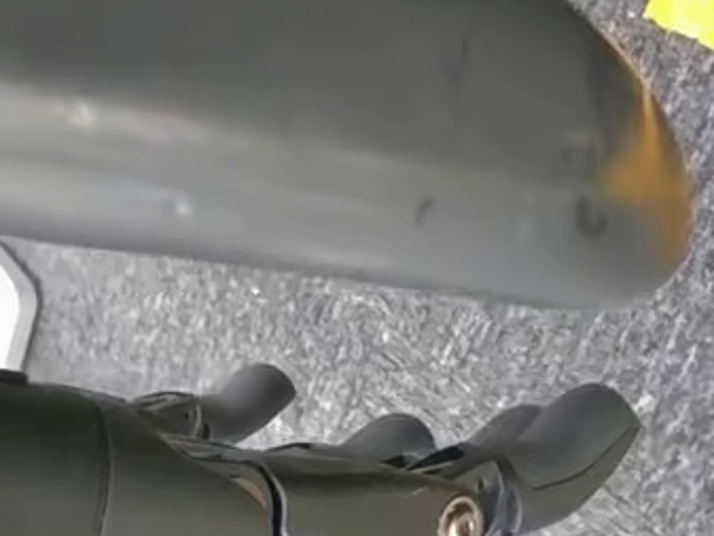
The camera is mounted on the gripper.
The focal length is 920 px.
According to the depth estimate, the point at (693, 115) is 25.4 inches from the camera.
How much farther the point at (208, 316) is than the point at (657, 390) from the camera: 13.2 inches.
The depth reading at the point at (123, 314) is 44.1 inches.
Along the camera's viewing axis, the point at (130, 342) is 43.9 inches out.
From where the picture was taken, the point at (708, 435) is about 25.8 inches away.
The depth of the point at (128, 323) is 43.9 inches.
